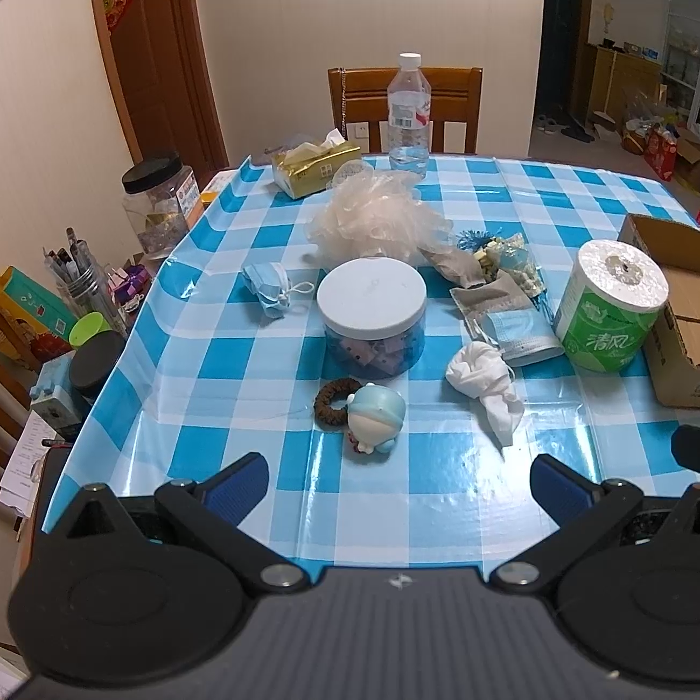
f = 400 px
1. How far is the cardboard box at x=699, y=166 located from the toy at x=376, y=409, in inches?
134.7 inches
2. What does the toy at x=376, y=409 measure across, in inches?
1.8 inches
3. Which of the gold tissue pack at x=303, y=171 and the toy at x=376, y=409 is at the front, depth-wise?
The toy
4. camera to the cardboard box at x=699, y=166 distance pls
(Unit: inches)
87.3 inches
